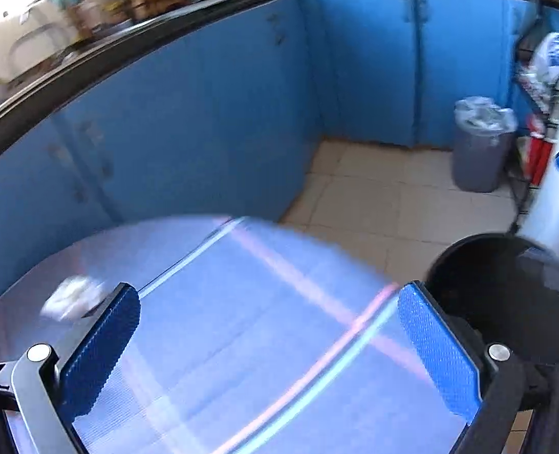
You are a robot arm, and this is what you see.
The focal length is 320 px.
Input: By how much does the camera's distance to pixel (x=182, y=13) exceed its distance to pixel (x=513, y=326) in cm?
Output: 21
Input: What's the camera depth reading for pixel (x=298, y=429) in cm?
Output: 18
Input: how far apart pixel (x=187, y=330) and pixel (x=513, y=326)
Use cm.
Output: 47
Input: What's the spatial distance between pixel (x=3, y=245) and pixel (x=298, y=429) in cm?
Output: 42
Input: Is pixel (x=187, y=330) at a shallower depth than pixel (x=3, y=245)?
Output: Yes.
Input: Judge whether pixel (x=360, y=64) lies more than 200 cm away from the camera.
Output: No.
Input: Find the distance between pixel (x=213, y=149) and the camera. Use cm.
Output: 73
